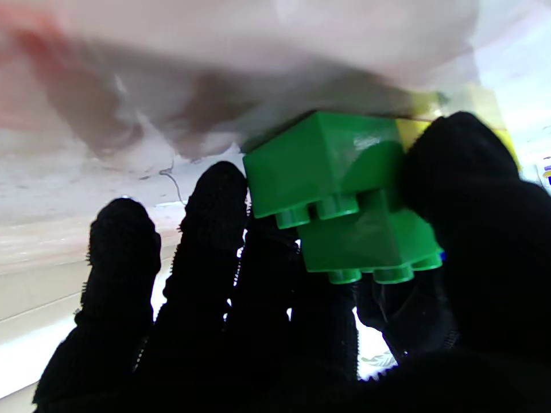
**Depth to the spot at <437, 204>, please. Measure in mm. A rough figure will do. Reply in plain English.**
The camera is 71 mm from the spot at <437, 204>.

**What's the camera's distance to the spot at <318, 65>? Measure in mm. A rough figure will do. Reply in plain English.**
It's 55 mm away.

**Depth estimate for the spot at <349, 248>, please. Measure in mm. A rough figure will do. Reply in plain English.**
I'd say 85 mm.

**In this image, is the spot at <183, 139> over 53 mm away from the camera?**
yep

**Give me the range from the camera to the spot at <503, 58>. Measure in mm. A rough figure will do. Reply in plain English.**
71 mm from the camera.

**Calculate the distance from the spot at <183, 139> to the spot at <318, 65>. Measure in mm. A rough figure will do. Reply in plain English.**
About 35 mm.

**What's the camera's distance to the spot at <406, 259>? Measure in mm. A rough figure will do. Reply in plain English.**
Roughly 79 mm.

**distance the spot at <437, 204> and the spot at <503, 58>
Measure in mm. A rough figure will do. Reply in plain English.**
34 mm

